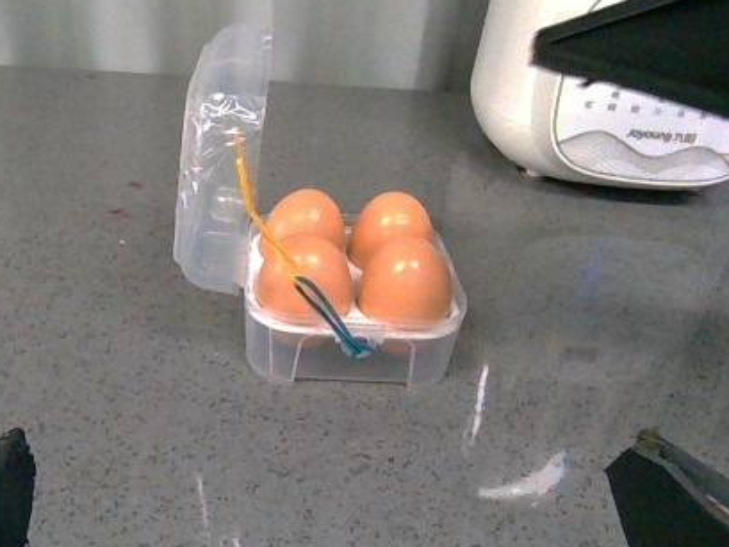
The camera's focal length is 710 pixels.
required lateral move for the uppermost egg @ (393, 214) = right
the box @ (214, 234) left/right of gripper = left
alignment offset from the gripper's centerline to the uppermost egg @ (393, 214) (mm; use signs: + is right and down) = [57, 67]
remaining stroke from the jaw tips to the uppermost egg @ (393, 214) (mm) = 248
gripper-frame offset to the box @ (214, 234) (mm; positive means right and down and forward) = [-27, 54, 197]
